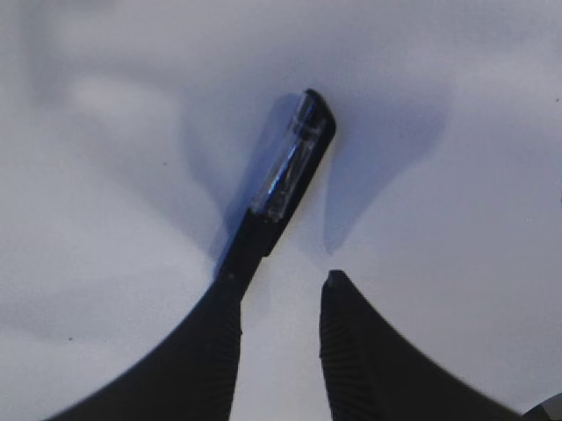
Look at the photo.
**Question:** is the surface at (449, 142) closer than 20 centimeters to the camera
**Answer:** Yes

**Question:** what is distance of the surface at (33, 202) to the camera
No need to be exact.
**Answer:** The depth of the surface at (33, 202) is 12 centimeters.

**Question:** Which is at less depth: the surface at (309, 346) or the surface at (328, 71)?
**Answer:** Of the surface at (309, 346) and the surface at (328, 71), the one in front from the camera's view is the surface at (328, 71).

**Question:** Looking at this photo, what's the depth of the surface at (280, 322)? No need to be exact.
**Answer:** Seen from the camera, the surface at (280, 322) lies at a depth of 15 centimeters.

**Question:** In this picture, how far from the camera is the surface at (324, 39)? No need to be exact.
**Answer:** From where the picture was taken, the surface at (324, 39) is about 12 centimeters away.

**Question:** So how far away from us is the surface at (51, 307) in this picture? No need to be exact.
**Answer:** The distance from the camera to the surface at (51, 307) is 13 centimeters.

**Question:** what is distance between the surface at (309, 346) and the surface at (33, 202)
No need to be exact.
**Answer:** A straight line from the surface at (309, 346) to the surface at (33, 202) would be 10 centimeters long.

